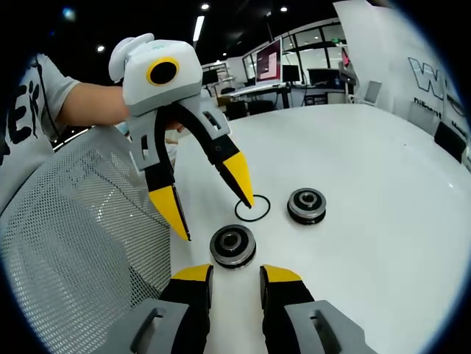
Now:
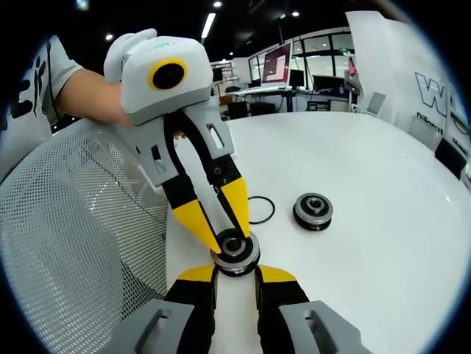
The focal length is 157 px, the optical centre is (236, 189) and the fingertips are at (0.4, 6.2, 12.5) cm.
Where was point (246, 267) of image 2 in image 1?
[243, 260]
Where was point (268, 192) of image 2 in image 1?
[264, 189]
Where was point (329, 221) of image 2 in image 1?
[323, 214]
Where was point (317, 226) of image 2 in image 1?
[311, 219]
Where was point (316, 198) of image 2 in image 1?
[309, 192]
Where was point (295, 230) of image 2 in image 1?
[290, 225]
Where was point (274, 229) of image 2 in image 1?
[269, 225]
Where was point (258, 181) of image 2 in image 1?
[256, 179]
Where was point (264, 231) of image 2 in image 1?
[260, 228]
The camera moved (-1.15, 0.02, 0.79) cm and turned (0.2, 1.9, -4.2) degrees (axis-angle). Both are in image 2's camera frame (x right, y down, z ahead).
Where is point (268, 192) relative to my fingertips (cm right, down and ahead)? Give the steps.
Match in image 1: (264, 189)
Lens distortion: small
Without the rotation = (264, 189) rotated by (-0.2, -1.9, 4.2) degrees = (259, 191)
Parallax in x = 259 - 268 = -9 px, too small to triangulate
Depth ≈ 19.5 cm
Right of the camera = (x - centre x) · depth / focal length = (268 - 236) · 19.5 / 157 = 4.0 cm
Down from the camera = (y - centre y) · depth / focal length = (192 - 189) · 19.5 / 157 = 0.4 cm
From the fingertips = (right, down, depth) - fingertips = (4.0, 0.4, 19.5) - (0.4, 6.2, 12.5) = (3.6, -5.8, 7.0) cm
Would the fingertips close on that exact spot? no
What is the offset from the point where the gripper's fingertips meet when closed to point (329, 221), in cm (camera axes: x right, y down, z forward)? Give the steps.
Match in image 1: (323, 214)
Lens distortion: too large to triangulate
Depth ≈ 13.3 cm
Right of the camera ≈ 9.1 cm
Down from the camera ≈ 3.2 cm
From the fingertips = (right, down, depth) - fingertips = (9.1, 3.2, 13.3) - (0.4, 6.2, 12.5) = (8.7, -3.0, 0.8) cm
Would the fingertips close on that exact spot? no
